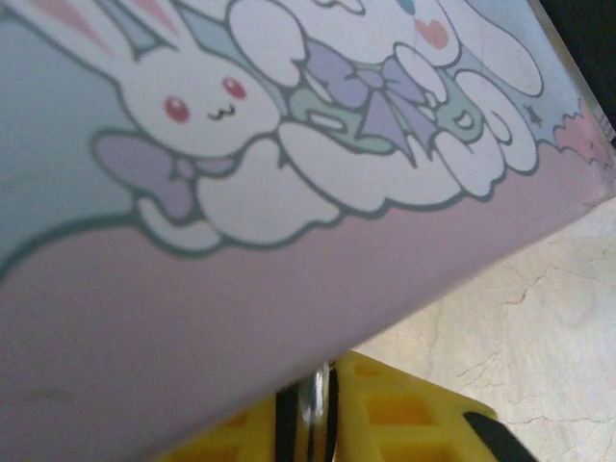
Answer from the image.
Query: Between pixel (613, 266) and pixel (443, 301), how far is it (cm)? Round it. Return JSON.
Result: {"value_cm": 21}
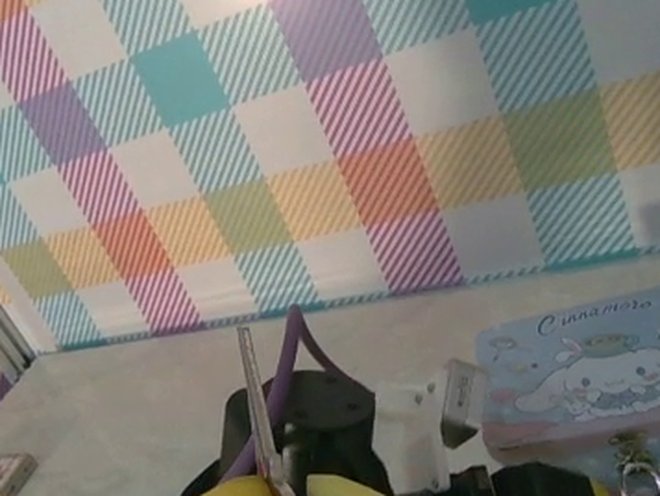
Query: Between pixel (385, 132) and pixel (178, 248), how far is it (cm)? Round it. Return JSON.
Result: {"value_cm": 31}
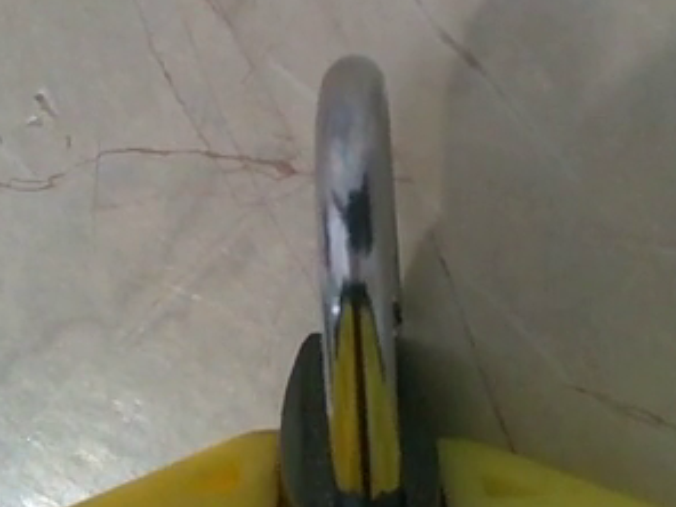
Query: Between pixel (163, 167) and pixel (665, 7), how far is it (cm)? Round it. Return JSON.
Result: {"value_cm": 6}
